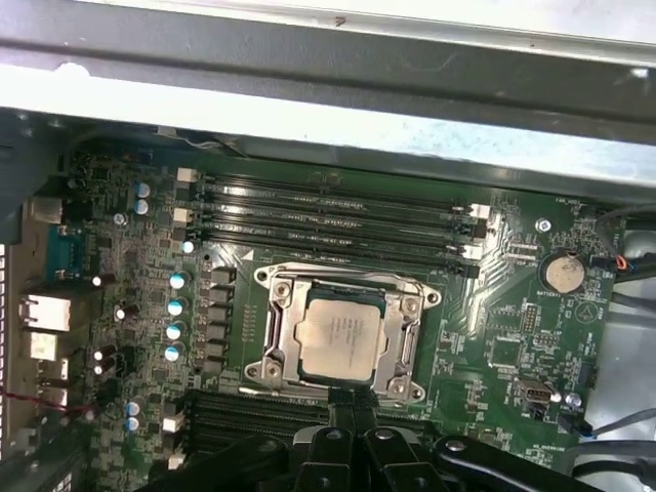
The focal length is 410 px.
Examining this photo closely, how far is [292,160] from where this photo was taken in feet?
0.722

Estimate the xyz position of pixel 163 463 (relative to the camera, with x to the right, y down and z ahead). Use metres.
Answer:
(-0.099, 0.128, 0.241)

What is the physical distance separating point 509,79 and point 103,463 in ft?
0.961

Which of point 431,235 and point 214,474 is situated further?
point 431,235

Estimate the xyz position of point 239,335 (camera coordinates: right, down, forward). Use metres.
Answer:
(-0.051, 0.049, 0.232)

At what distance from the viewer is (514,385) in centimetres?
23.0

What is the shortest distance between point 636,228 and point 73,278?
32.4 cm

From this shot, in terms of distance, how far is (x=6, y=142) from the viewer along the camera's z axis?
5.98 inches

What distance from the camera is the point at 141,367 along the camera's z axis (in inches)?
9.32

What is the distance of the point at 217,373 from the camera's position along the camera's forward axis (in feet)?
0.773

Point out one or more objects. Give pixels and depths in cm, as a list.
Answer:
- cpu (340, 336): 22.2 cm

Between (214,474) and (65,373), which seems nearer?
(214,474)

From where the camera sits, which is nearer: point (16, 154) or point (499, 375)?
point (16, 154)

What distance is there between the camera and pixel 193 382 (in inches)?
9.35

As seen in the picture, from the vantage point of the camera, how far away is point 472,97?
6.8 centimetres

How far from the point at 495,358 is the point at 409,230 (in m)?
0.089

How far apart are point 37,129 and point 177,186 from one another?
63 mm

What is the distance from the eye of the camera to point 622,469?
0.782 feet
